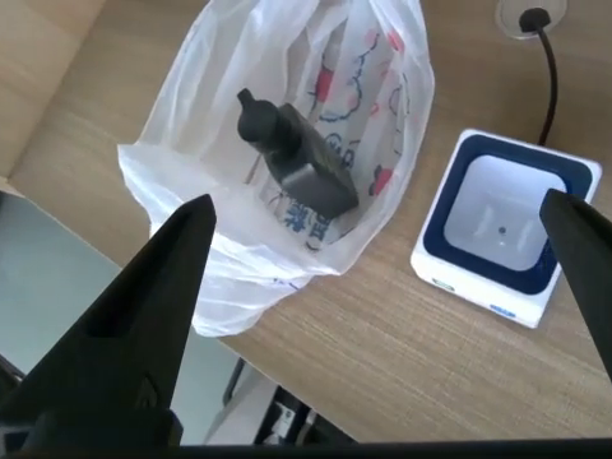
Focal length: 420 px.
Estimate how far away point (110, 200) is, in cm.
51.8
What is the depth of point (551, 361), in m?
0.300
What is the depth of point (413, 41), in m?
0.360
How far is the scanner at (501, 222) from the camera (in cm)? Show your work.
True size ≈ 11.7 cm
Endpoints: (469, 300), (535, 145)
Size in the image = √((535 − 469)² + (300 − 145)²) = 168 px
Distance = focal length × true size / size in the image = 420 × 11.7 / 168 = 29.2 cm
